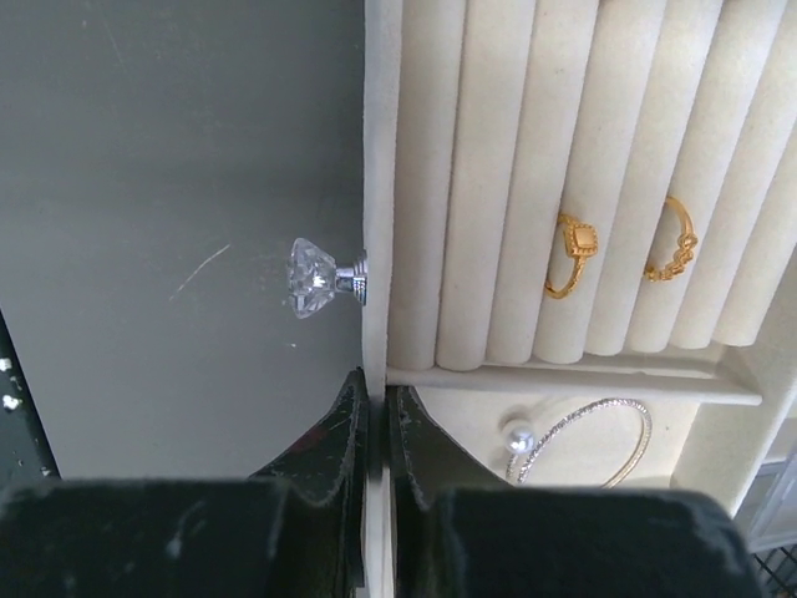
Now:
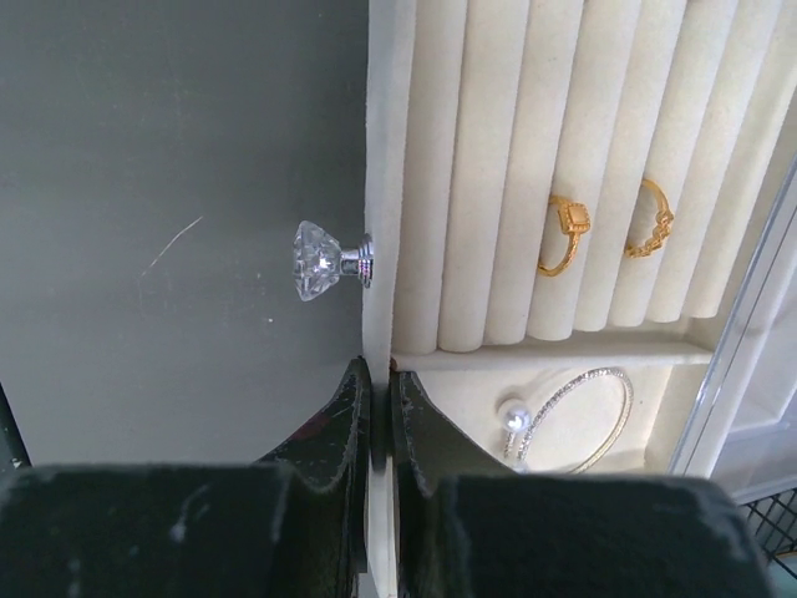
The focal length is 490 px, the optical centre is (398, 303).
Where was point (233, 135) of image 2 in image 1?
[263, 165]
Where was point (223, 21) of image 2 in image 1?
[258, 53]
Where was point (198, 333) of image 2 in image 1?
[222, 354]
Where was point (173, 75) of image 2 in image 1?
[206, 106]
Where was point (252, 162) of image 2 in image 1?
[281, 192]
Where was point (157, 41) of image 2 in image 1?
[191, 74]
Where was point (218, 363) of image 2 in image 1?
[240, 382]
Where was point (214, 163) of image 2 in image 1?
[244, 193]
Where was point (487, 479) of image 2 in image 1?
on the gripper
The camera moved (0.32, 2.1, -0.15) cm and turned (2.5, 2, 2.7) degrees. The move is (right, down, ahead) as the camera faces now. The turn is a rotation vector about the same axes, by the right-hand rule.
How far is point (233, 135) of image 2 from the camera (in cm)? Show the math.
Match in image 1: (263, 165)
Lens distortion: small
Corrected for the turn = (263, 165) rotated by (-2.5, -2, -2.7) degrees = (240, 193)
Shift in y = 193 - 135 = 58 px
Pixels from centre = 193 - 303 = -110 px
Depth = (focal length · move down - pixels from centre · move ahead) / shift = (490 · 2.1 - (-110) · (-0.15)) / 58 = (1029 - 16.5) / 58 = 1012.5 / 58 = 17.5 cm
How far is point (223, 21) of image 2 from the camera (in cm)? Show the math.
Match in image 1: (258, 53)
Lens distortion: small
Corrected for the turn = (258, 53) rotated by (-2.5, -2, -2.7) degrees = (231, 84)
Shift in y = 84 - 21 = 63 px
Pixels from centre = 84 - 303 = -219 px
Depth = (focal length · move down - pixels from centre · move ahead) / shift = (490 · 2.1 - (-219) · (-0.15)) / 63 = (1029 - 32.85) / 63 = 996.15 / 63 = 15.8 cm
